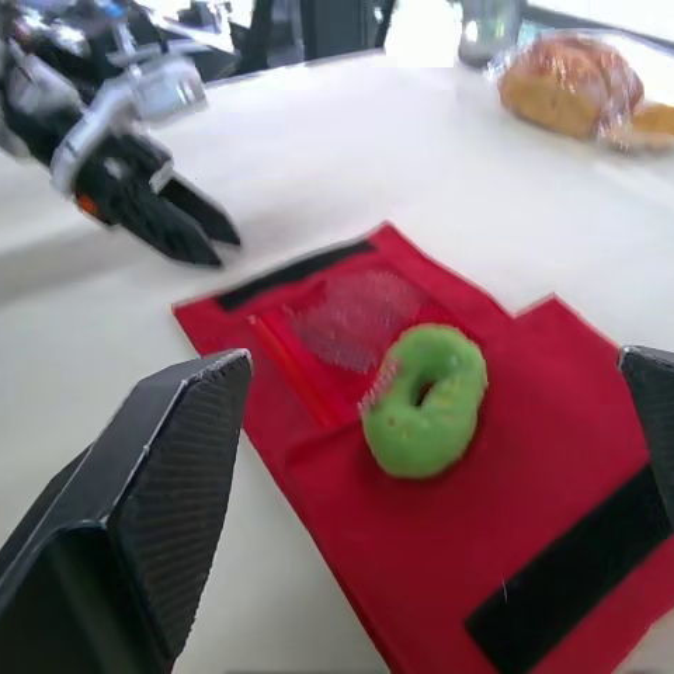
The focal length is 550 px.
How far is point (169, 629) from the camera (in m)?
0.066
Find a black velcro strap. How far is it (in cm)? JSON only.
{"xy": [305, 267], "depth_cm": 39.8}
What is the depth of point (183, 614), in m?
0.069
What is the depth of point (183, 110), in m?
0.366
